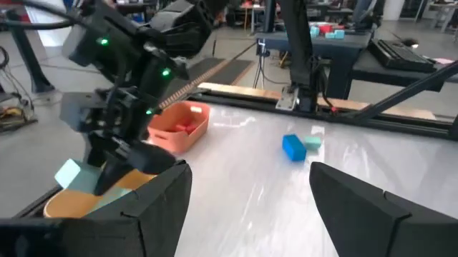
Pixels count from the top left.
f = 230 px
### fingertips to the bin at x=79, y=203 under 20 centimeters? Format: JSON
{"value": false}

